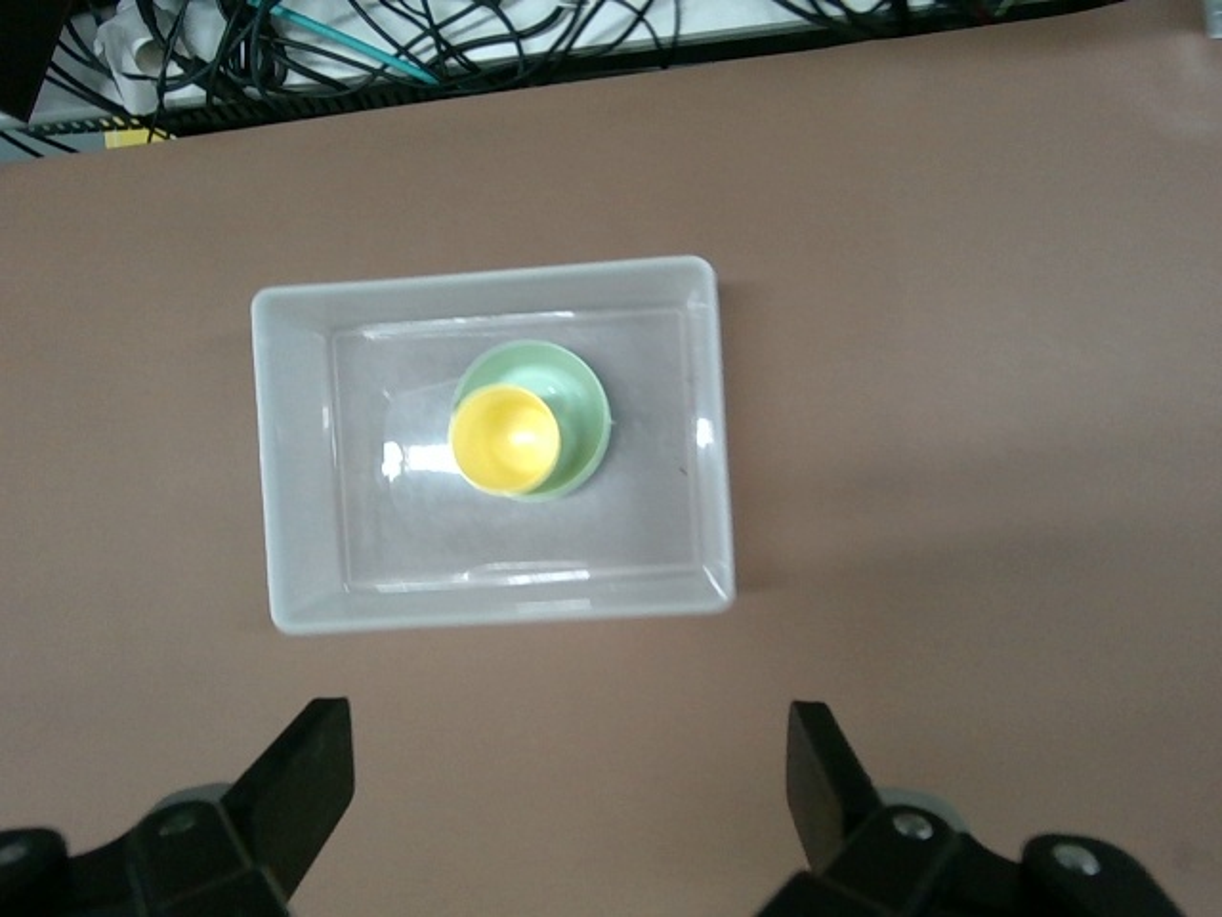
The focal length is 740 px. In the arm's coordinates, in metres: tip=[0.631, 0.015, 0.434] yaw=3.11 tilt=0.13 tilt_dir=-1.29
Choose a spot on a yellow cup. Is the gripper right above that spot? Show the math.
Yellow cup: at (503, 428)
Going straight down, the gripper lands at: (627, 560)
Error right in the picture ≈ -0.084 m
Error up in the picture ≈ 0.102 m
Picture right, in the arm's axes = (cos(yaw), sin(yaw)) = (cos(3.11), sin(3.11)) = (-1.000, 0.032)
Picture up, in the arm's axes = (-sin(yaw), cos(yaw)) = (-0.032, -1.000)
Move = error right × picture right + error up × picture up = -0.084 × (-1.000, 0.032) + 0.102 × (-0.032, -1.000) = (0.081, -0.105) m
Goal = tip + move = (0.631, 0.015) + (0.081, -0.105) = (0.712, -0.090) m
Length of the move = √(0.081² + (-0.105)²) = 0.133 m
Lined up (within 0.02 m)? 0.133 ≥ 0.02, so no
